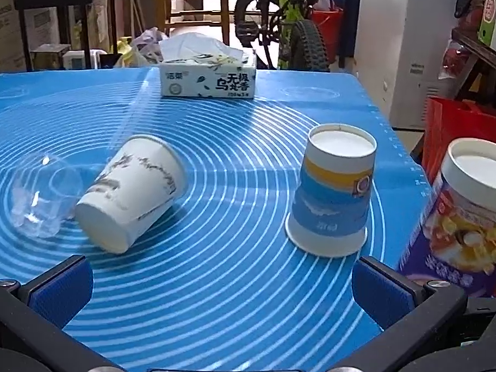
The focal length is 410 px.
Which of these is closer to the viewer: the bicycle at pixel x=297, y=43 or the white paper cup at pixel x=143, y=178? The white paper cup
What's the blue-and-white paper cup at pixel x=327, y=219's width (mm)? About 52 millimetres
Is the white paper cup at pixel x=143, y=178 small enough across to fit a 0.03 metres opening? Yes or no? No
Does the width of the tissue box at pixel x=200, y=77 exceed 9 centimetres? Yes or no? No
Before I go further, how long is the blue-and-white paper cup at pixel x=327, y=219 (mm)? About 99 millimetres
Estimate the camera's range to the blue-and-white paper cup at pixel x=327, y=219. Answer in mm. About 281 millimetres
